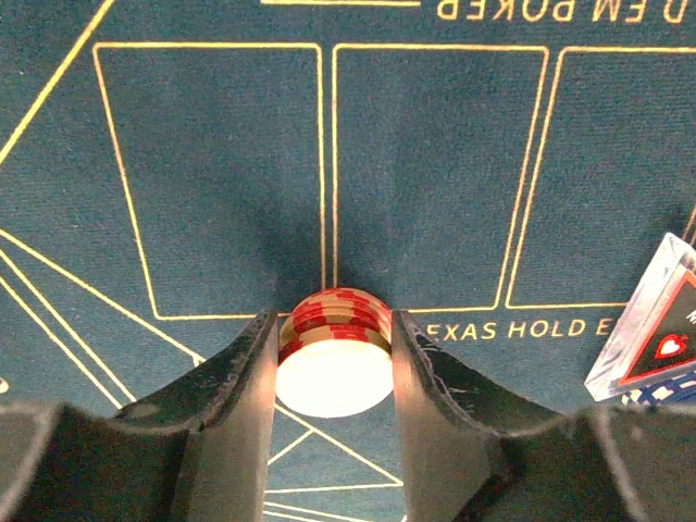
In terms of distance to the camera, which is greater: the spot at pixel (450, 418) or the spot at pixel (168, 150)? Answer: spot at pixel (168, 150)
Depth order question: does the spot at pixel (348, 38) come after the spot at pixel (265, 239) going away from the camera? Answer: No.
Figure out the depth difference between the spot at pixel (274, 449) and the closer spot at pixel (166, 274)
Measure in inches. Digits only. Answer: 1.9
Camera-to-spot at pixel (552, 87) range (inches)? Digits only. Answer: 5.3
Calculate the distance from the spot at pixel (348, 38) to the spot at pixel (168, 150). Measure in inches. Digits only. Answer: 2.4
